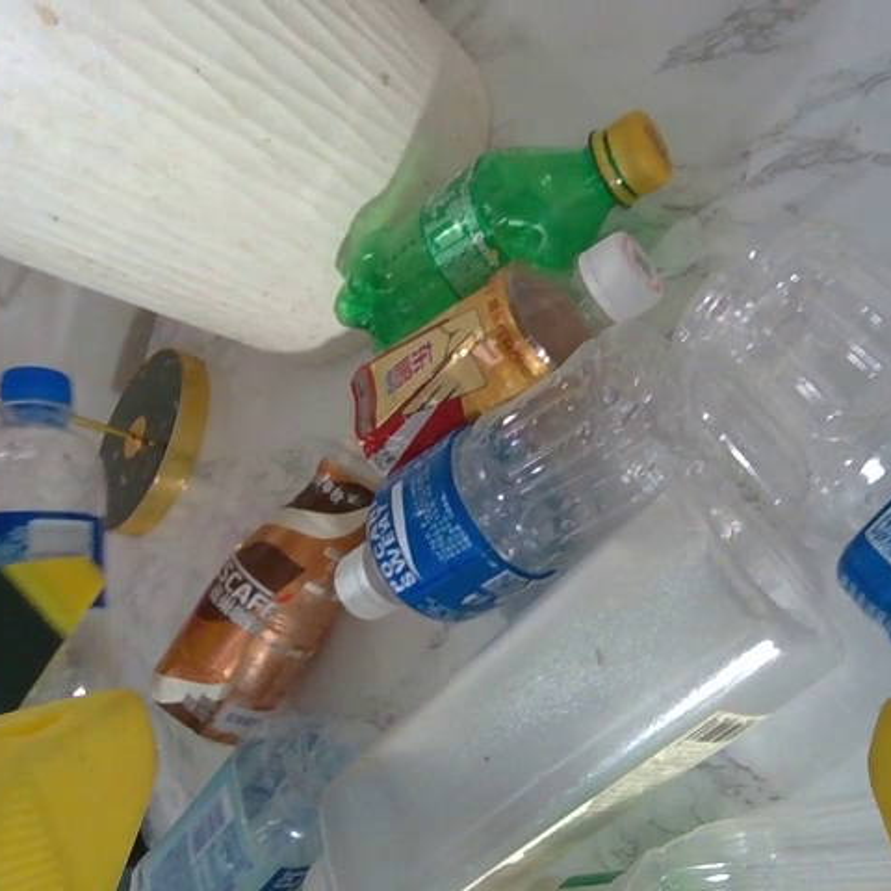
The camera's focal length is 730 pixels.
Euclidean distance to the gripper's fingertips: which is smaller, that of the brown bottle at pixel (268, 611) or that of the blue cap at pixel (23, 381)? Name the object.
The brown bottle
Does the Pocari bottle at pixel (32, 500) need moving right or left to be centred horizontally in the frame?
Right
